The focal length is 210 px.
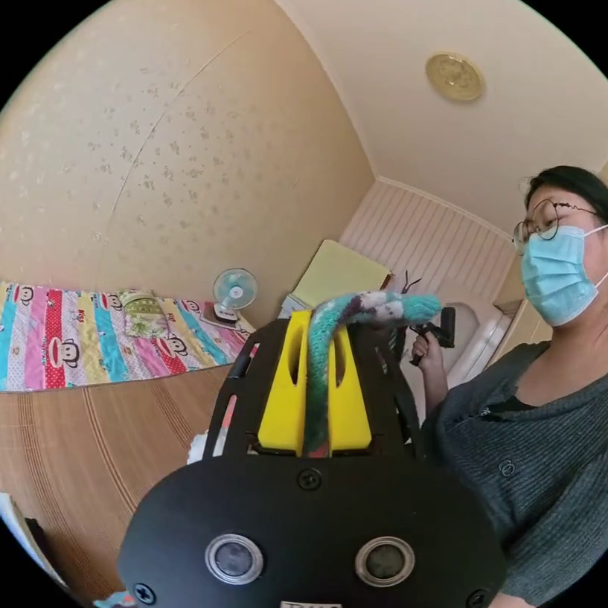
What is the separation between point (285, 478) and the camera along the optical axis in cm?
4.4

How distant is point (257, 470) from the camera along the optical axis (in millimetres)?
46

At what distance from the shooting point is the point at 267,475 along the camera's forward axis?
0.045 metres

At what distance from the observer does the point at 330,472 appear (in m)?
0.045

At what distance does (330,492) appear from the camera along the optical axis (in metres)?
0.040

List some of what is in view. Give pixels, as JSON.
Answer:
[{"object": "bright cartoon-print sheet", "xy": [56, 338]}, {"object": "green patterned knit sweater", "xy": [326, 322]}, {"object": "striped woven mat", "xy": [93, 436]}, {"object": "grey knit cardigan", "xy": [554, 464]}]
